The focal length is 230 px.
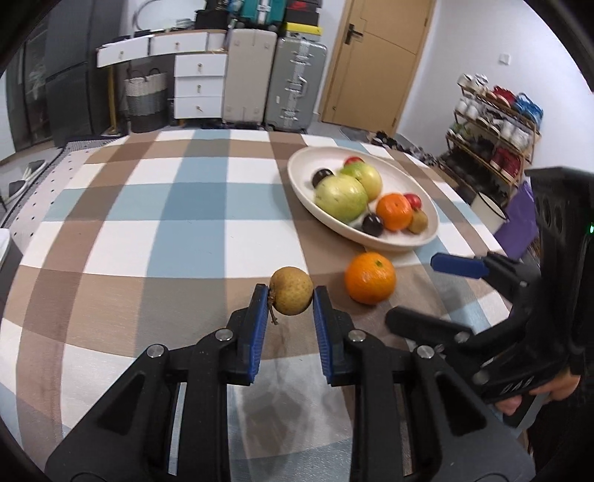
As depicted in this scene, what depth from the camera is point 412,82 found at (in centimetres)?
177.1

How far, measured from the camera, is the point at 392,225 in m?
0.22

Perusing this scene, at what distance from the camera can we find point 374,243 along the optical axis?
0.626 feet

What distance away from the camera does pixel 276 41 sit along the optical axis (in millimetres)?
1093

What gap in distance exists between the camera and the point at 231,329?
0.08 meters

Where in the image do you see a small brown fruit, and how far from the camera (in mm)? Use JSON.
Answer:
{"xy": [290, 291], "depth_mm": 111}

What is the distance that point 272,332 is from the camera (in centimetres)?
14.1

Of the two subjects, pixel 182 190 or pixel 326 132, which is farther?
pixel 326 132

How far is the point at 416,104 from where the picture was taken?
1.86m

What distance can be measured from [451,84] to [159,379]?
241.0 cm

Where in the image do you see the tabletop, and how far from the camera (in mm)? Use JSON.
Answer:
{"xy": [156, 237], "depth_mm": 175}

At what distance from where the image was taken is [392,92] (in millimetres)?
1866

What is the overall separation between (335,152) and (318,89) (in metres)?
1.36

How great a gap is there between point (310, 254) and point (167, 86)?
176.3 centimetres

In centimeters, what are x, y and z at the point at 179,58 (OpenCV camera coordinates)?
(-70.5, -110.8, 100.4)

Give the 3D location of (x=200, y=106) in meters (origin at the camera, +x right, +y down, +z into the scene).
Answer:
(-0.620, -0.864, 1.314)

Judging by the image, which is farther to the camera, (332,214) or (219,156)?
(219,156)

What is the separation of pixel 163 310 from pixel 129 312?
27 mm

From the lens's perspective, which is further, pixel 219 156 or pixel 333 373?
pixel 219 156
